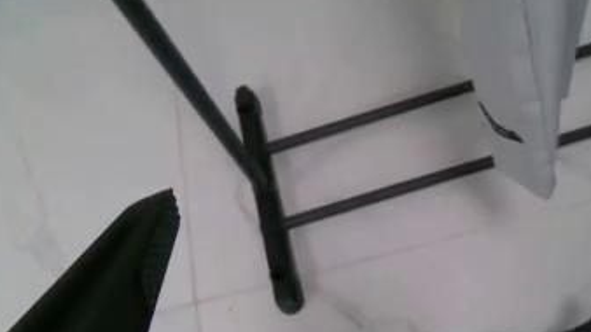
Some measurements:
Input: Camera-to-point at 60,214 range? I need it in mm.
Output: 1024
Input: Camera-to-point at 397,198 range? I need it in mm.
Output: 882
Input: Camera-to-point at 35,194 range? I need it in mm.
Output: 1056
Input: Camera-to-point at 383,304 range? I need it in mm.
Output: 809
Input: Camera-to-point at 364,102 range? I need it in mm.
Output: 982
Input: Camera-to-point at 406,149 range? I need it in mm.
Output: 917
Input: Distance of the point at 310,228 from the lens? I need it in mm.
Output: 895
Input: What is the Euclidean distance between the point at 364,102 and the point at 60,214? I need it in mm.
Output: 564
